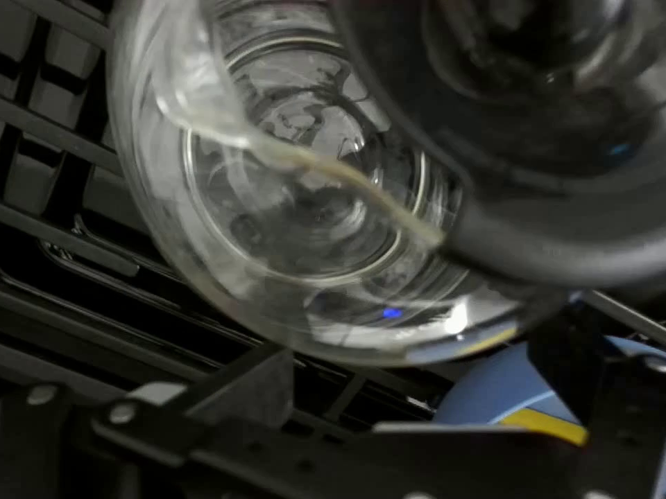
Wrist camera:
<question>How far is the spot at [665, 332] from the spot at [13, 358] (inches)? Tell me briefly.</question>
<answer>Around 14.6 inches, point to point.</answer>
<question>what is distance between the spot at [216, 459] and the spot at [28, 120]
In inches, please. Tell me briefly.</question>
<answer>Best guess: 8.1 inches.</answer>
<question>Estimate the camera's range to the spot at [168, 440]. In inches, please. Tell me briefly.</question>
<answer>It's about 3.6 inches away.</answer>
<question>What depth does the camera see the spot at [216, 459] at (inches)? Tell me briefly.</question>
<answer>3.4 inches from the camera.</answer>
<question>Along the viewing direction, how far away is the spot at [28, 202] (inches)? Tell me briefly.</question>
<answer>Close to 10.2 inches.</answer>
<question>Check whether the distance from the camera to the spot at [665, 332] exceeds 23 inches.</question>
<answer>no</answer>
